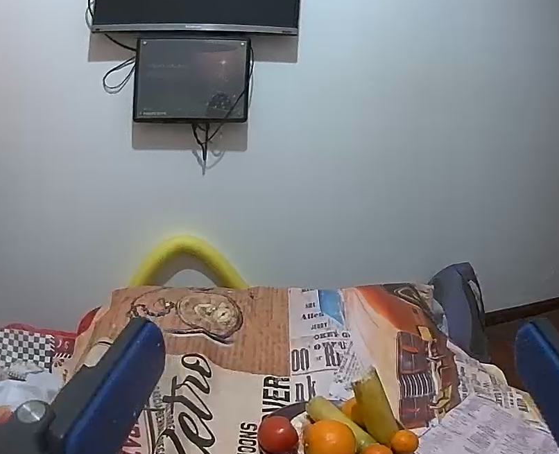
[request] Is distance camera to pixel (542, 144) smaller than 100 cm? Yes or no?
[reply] No
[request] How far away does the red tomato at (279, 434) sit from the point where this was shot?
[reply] 45.7 cm
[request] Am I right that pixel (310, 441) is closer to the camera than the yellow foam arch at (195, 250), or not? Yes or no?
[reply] Yes
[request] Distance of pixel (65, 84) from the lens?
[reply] 132.2 cm
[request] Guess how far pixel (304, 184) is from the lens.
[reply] 157.0 cm
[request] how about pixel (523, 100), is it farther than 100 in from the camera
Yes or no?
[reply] No
